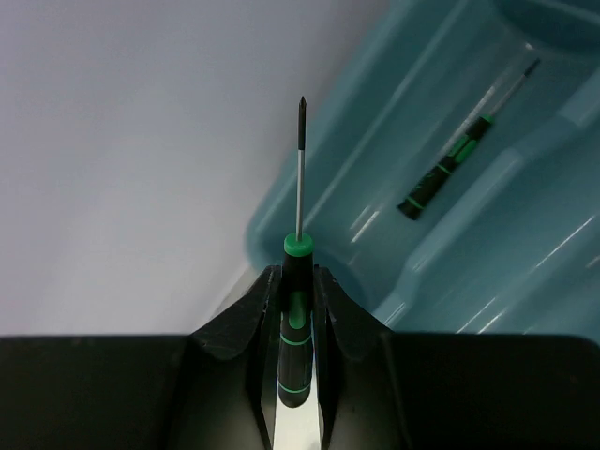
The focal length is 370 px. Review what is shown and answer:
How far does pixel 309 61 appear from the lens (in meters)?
0.309

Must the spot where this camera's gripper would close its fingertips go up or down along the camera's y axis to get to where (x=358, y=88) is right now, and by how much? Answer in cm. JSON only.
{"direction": "up", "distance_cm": 12.0}

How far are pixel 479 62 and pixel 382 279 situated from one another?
189mm

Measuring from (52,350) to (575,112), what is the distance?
0.257 metres

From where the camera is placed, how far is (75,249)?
1.114 ft

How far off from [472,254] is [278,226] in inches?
6.27

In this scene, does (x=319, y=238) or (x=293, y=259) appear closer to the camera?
(x=293, y=259)

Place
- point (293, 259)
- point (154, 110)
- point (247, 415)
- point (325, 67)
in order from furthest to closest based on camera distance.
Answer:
point (325, 67)
point (154, 110)
point (293, 259)
point (247, 415)

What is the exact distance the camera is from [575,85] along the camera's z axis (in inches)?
9.51

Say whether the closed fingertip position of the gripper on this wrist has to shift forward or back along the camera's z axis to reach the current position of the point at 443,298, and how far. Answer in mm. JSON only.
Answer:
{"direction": "forward", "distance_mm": 107}

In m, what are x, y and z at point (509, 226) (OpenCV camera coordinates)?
(0.132, 0.002, 0.227)

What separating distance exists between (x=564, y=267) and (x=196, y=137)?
28.5 centimetres

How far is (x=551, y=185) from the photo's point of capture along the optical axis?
8.49 inches

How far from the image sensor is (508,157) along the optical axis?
0.667 feet

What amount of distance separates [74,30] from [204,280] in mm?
309

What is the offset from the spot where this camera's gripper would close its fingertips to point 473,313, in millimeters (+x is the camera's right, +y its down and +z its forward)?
(126, 43, 111)

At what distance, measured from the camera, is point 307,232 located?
0.343 metres

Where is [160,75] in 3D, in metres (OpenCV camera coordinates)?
(-0.097, -0.106, 0.263)

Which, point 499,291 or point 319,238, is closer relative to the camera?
point 499,291

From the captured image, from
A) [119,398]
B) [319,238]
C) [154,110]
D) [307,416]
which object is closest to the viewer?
[119,398]

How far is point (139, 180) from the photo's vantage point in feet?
1.041

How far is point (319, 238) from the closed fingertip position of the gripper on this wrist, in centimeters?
20.0

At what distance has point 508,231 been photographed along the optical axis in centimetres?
23.0

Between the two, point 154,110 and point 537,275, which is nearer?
point 537,275

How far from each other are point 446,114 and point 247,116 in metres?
0.165

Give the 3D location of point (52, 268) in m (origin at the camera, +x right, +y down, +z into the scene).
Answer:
(-0.229, 0.042, 0.342)

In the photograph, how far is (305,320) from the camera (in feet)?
0.438
